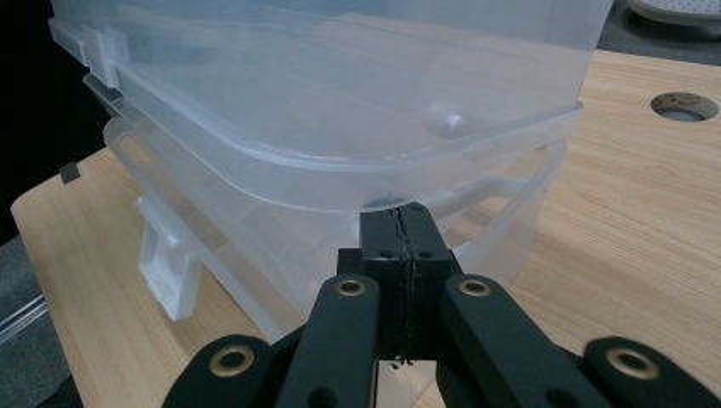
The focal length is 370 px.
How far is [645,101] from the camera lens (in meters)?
0.36

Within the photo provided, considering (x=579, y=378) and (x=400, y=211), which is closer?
(x=579, y=378)

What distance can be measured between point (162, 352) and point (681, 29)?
2.07 m

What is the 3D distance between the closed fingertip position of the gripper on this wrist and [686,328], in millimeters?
216

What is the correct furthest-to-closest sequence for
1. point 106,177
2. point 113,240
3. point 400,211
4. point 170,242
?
point 106,177 > point 113,240 > point 170,242 > point 400,211

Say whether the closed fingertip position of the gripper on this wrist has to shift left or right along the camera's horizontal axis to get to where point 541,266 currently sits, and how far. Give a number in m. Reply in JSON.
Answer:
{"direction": "right", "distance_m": 0.118}

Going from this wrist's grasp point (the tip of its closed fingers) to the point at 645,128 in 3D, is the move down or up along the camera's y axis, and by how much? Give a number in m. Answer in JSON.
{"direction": "up", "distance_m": 0.075}

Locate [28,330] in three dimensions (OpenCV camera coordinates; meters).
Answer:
(-1.018, 0.390, 1.127)

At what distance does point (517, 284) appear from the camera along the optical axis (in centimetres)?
25.0

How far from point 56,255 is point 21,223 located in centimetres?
10.4

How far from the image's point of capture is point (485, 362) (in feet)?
0.19

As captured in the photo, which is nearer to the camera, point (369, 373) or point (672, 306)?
point (369, 373)

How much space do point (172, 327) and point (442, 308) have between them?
0.881ft

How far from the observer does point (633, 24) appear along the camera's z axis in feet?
5.23

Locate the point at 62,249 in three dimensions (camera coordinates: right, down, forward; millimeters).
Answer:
(-301, 46, 371)

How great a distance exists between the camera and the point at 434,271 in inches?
3.25

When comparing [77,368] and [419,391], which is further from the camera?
[77,368]

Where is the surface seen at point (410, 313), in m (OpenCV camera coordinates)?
(0.012, 0.025, 0.084)

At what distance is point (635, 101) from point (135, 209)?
1.717ft

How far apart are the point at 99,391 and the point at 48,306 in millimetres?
119

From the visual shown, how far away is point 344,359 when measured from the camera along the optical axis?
2.19 inches

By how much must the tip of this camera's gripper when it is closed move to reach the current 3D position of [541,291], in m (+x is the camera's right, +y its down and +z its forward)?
(0.112, 0.052, 0.132)

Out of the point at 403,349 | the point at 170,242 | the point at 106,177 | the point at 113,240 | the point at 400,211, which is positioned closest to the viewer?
the point at 403,349

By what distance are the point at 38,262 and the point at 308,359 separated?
0.44 metres

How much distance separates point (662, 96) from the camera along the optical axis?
0.36m

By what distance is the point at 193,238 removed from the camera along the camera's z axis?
207 millimetres

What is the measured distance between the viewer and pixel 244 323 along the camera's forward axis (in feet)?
0.88
